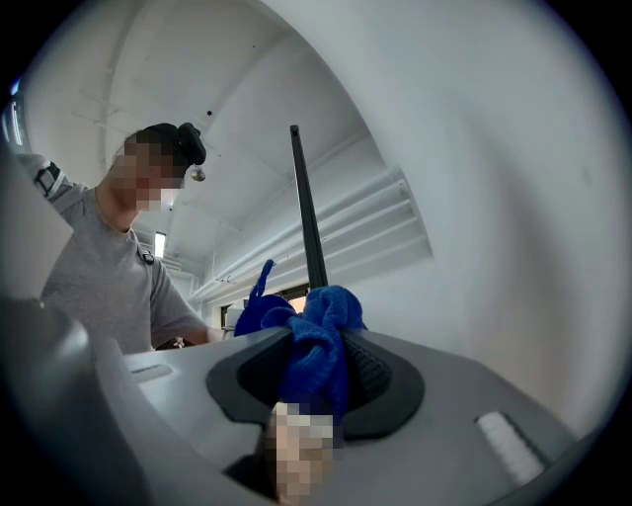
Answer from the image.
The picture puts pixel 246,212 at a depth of 8.1 feet.
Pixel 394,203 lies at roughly 3.4 feet from the camera.
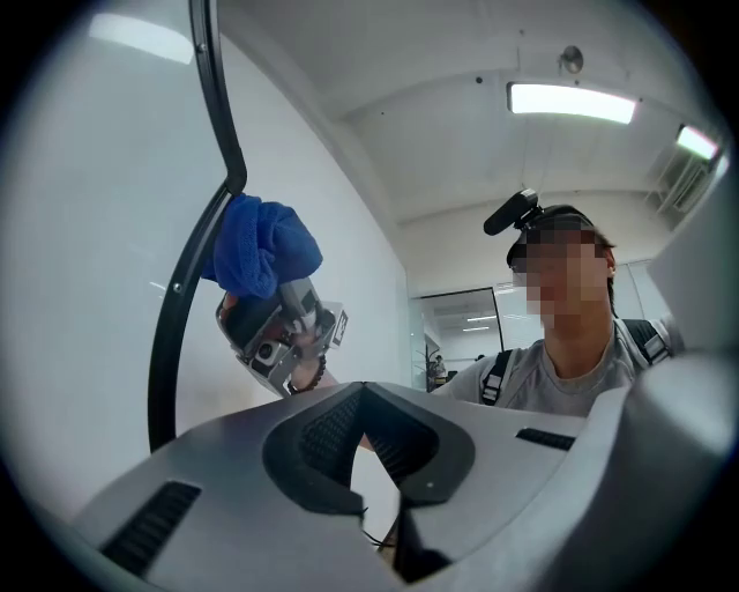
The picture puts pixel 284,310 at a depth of 0.6 feet.
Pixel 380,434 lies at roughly 0.3 feet from the camera.
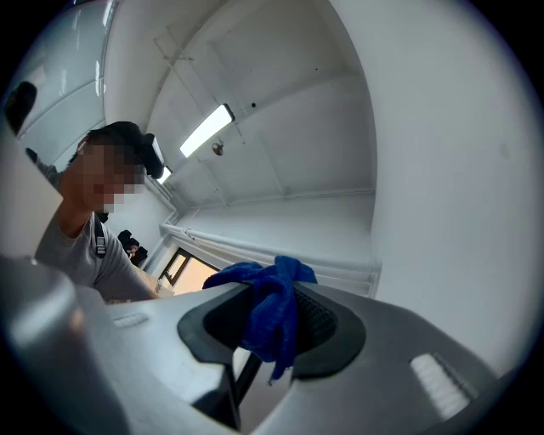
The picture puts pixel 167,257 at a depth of 10.3 feet.
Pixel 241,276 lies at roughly 0.3 feet from the camera.
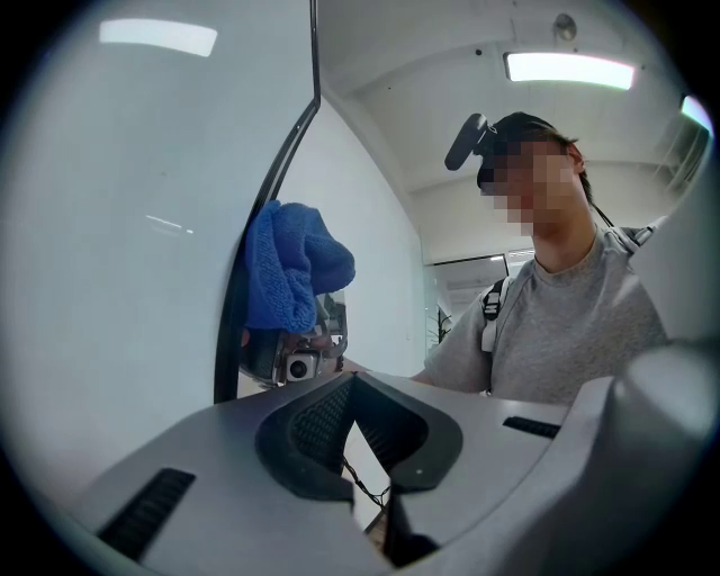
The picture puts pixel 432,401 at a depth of 0.2 feet.
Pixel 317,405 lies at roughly 0.2 feet from the camera.
